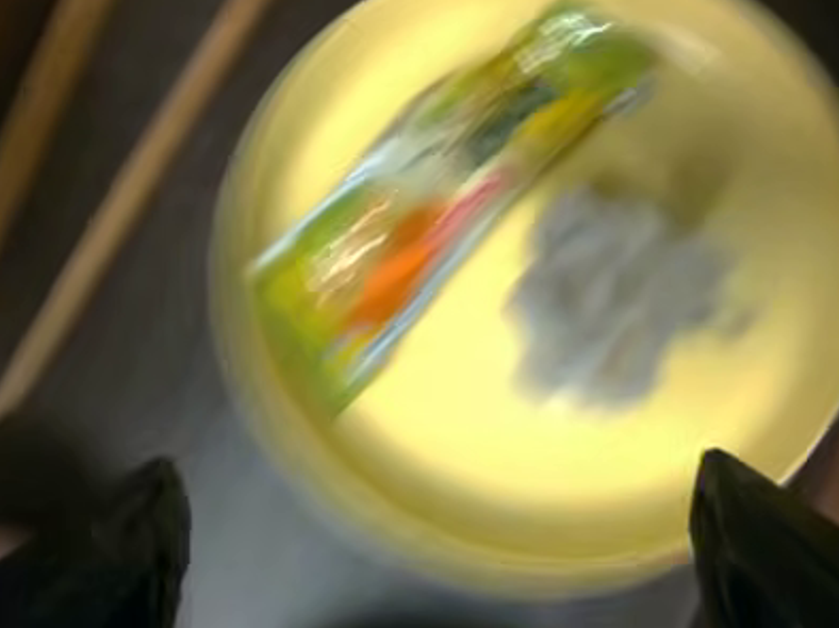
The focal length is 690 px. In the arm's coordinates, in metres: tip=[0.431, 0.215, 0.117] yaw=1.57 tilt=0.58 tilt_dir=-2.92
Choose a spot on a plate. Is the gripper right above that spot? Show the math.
Plate: at (524, 497)
Spot straight below the gripper: (484, 429)
Error right in the picture ~ 0.012 m
Error up in the picture ~ -0.020 m
Picture right, in the arm's axes = (cos(yaw), sin(yaw)) = (cos(1.57), sin(1.57)) = (0.001, 1.000)
Picture up, in the arm's axes = (-sin(yaw), cos(yaw)) = (-1.000, 0.001)
Move = error right * picture right + error up * picture up = 0.012 * (0.001, 1.000) + (-0.020) * (-1.000, 0.001) = (0.020, 0.012) m
New position = tip + move = (0.431, 0.215) + (0.020, 0.012) = (0.451, 0.227) m
Length of the move = sqrt(0.020**2 + 0.012**2) = 0.023 m
Lined up (within 0.02 m)? 0.023 >= 0.02, so no
